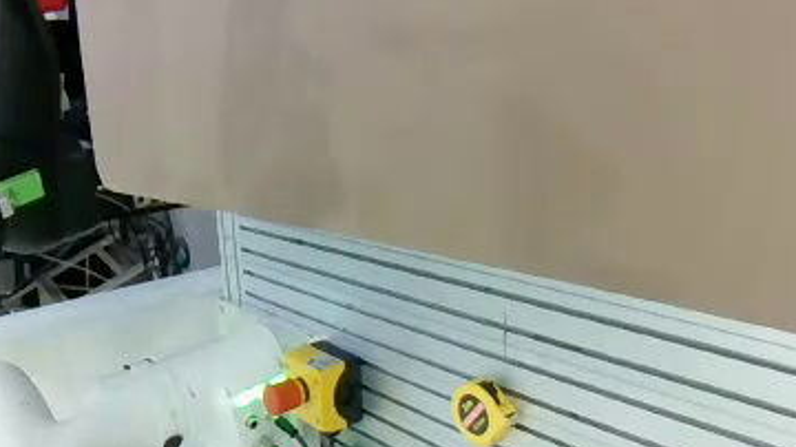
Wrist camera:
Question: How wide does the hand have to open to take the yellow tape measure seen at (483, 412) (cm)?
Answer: About 5.8 centimetres

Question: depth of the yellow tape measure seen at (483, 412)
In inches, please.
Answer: About 28.1 inches

